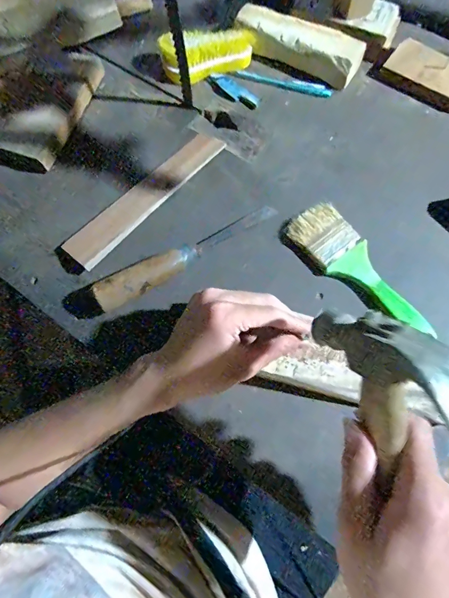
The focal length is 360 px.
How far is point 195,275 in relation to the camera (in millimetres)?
391

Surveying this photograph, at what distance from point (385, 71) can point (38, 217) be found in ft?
1.624

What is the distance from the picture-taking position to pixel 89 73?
472mm

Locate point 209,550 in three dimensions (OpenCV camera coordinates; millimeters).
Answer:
(-17, 273, 390)

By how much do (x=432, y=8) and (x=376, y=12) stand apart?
0.435 ft

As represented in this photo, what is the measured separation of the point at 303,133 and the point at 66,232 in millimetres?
323

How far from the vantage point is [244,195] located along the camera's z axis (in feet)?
1.399

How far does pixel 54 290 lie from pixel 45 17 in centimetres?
33.3

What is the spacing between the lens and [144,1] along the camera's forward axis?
0.518 m

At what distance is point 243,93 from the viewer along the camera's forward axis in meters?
0.484

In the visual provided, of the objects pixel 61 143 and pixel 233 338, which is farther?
pixel 61 143

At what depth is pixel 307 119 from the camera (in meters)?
0.466

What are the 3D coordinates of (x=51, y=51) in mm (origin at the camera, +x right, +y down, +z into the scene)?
(-215, -308, 447)

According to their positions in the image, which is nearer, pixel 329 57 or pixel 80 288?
pixel 80 288

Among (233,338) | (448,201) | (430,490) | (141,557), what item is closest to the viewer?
(430,490)

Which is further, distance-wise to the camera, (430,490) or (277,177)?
(277,177)

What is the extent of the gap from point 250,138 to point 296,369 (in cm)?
30.5

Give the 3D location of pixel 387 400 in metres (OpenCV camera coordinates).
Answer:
(0.097, 0.061, 0.215)

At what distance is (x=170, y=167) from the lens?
1.425ft

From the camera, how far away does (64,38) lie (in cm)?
44.6

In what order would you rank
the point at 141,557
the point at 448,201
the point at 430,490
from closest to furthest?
1. the point at 430,490
2. the point at 141,557
3. the point at 448,201

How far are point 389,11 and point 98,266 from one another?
51.5 centimetres

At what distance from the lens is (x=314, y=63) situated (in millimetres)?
475
